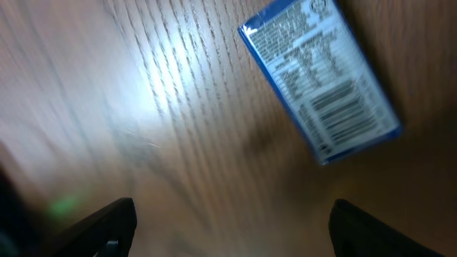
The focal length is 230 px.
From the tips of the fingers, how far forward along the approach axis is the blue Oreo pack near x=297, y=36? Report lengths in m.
About 0.031m, forward only.
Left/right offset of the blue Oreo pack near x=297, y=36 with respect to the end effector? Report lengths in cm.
Roughly 2.8cm to the right for the blue Oreo pack near x=297, y=36.
